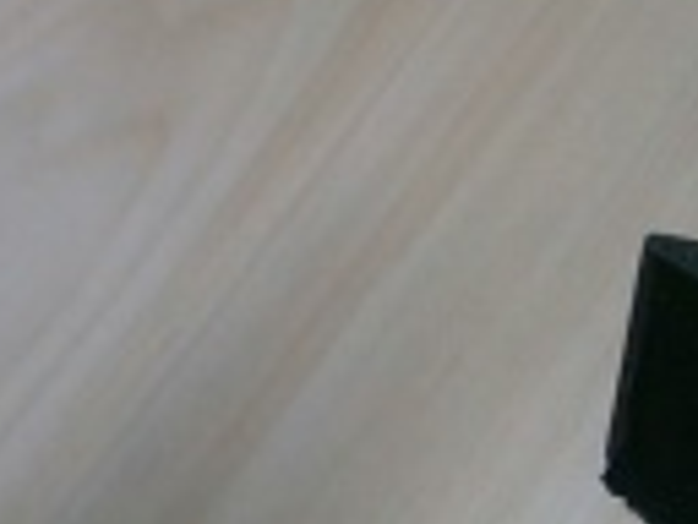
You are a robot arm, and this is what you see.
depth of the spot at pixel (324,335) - 205 millimeters
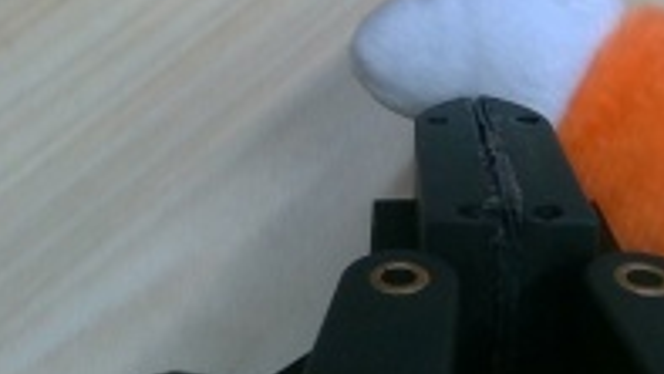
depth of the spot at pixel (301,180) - 143 millimeters
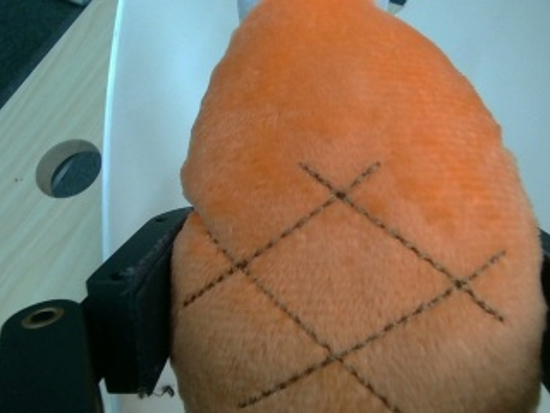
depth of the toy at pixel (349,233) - 61 millimeters
